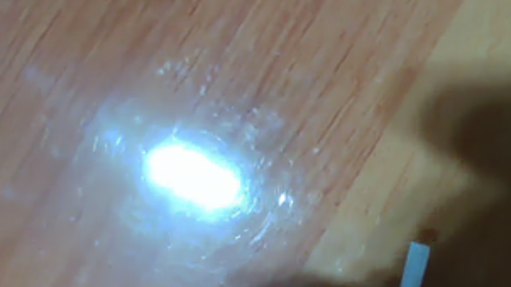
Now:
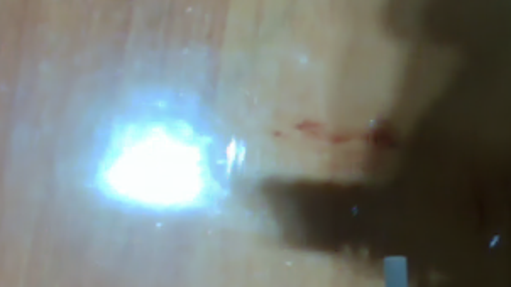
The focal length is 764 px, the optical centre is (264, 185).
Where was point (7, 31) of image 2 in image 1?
[89, 87]
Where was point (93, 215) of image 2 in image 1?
out of view
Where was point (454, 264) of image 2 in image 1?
out of view
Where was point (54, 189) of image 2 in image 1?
out of view
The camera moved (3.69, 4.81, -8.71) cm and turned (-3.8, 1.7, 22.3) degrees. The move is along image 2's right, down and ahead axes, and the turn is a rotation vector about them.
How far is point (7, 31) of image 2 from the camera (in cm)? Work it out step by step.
In image 1: (89, 87)
Lens distortion: small
Without the rotation = (89, 87) rotated by (3.8, -1.7, -22.3) degrees = (30, 115)
Disparity in y = 115 − 31 = 84 px
Pixels from centre = 115 − 185 = -70 px
Depth = (focal length × move down − pixels from centre × move ahead) / disparity = (764 × 4.81 − (-70) × (-8.71)) / 84 = (3674.84 − 609.7) / 84 = 3065.14 / 84 = 36.5 cm
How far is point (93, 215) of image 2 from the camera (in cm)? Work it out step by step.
In image 1: out of view, so can't triangulate
Depth ≈ 37.5 cm
